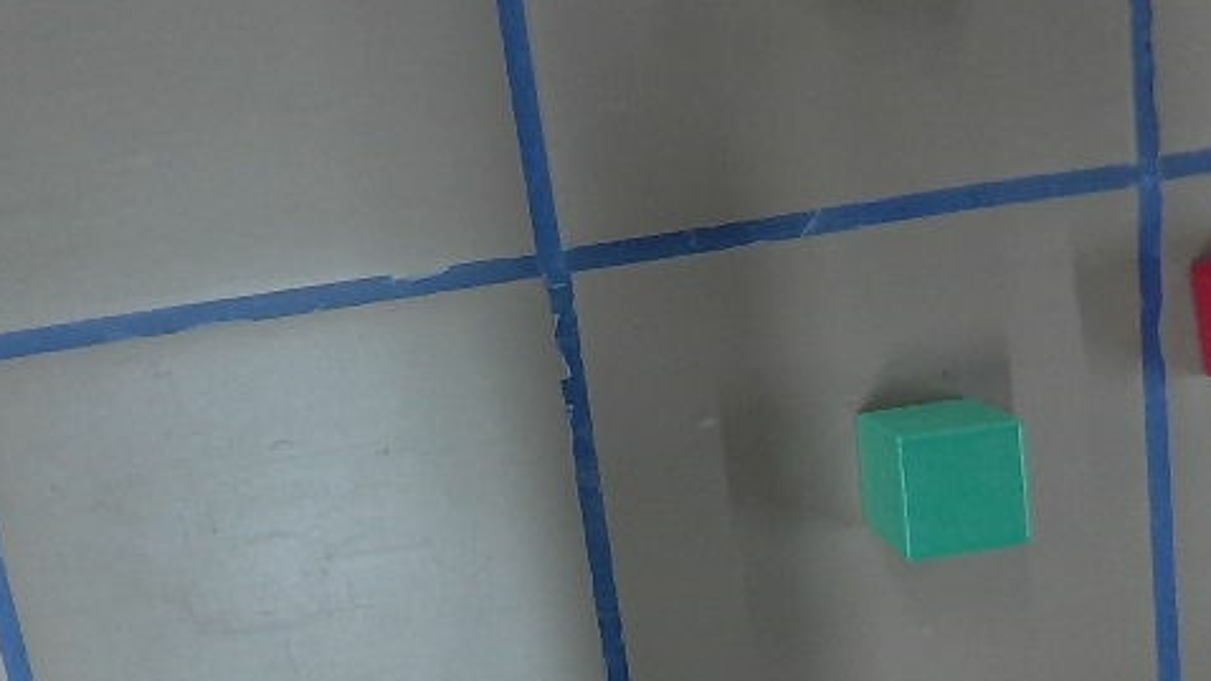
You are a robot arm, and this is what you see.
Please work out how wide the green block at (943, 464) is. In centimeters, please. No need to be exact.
roughly 7 cm

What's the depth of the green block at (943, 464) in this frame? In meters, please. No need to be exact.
roughly 0.44 m

